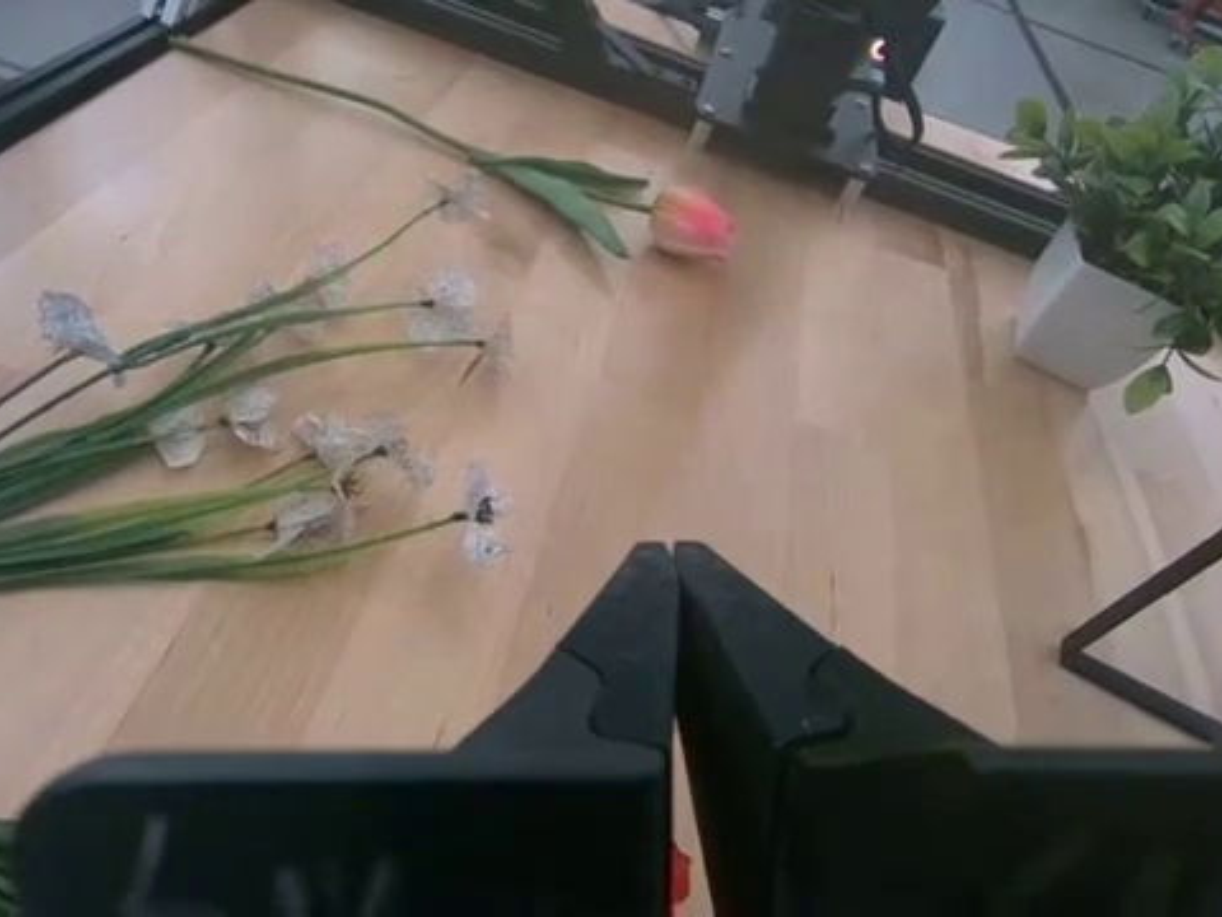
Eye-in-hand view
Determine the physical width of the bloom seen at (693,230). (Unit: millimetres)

42 mm.

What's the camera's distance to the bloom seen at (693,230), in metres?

0.425 m.

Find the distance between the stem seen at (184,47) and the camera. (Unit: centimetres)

46.1 cm.

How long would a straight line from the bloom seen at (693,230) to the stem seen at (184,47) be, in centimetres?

30.6 cm.

